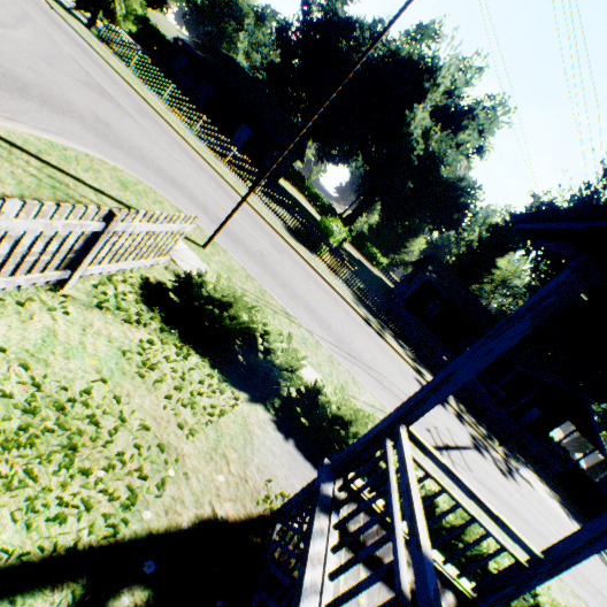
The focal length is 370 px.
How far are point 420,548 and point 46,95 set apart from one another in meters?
12.2

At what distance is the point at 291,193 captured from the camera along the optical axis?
156 feet

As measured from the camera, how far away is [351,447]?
4.19 m

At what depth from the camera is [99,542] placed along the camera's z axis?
293 cm

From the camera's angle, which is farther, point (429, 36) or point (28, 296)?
point (429, 36)

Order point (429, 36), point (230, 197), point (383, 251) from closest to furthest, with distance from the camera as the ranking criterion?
point (230, 197), point (429, 36), point (383, 251)

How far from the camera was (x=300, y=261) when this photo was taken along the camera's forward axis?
18484mm

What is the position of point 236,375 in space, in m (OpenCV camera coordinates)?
(-1.15, 1.26, 6.31)

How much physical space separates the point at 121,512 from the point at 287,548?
5.52 ft

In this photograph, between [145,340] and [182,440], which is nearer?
[182,440]

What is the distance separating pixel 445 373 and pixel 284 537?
8.40ft

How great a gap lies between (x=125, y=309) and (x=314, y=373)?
4.61 metres

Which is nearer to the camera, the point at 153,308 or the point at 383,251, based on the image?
the point at 153,308

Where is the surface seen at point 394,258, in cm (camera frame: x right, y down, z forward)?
(1818, -874, 7292)

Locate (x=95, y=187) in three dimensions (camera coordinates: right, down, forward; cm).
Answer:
(-410, -226, 756)

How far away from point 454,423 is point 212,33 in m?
90.7

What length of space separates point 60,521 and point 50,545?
0.18 m

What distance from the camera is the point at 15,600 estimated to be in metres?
2.34

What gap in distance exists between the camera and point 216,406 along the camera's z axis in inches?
204

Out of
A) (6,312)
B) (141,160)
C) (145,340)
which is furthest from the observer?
(141,160)

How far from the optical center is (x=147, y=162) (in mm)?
11709

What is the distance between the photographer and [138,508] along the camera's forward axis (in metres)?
3.33

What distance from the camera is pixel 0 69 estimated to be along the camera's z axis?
28.7 ft
